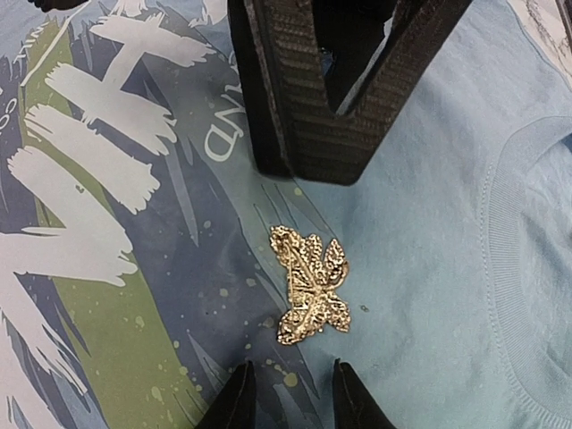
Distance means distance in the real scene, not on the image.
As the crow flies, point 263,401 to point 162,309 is 2 inches.
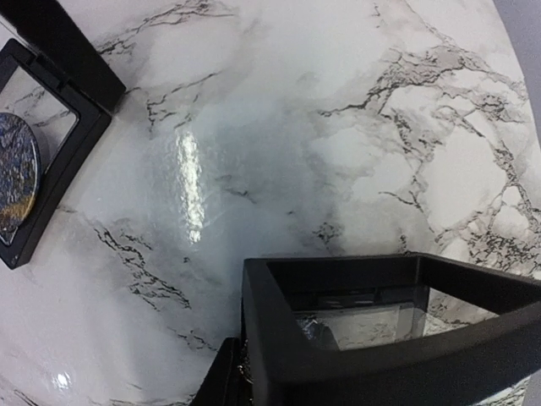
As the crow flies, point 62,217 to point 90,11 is 3 inches.
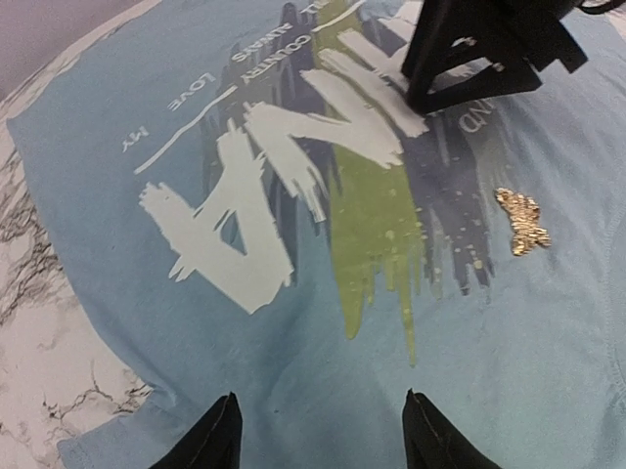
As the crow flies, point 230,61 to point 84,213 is 7 inches.
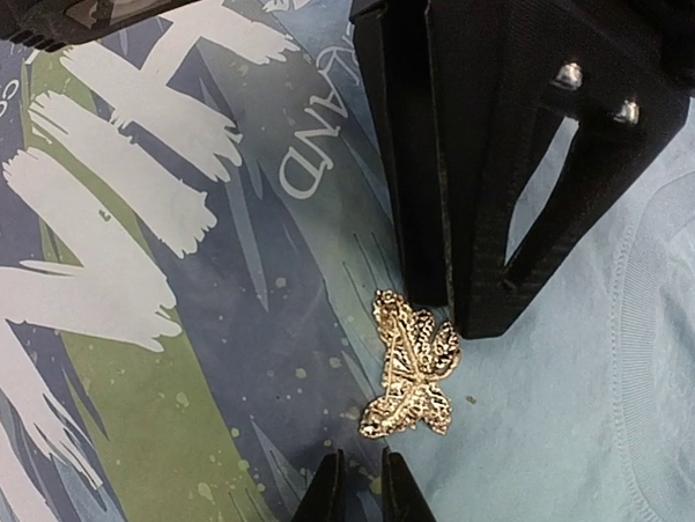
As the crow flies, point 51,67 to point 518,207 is 8 inches.
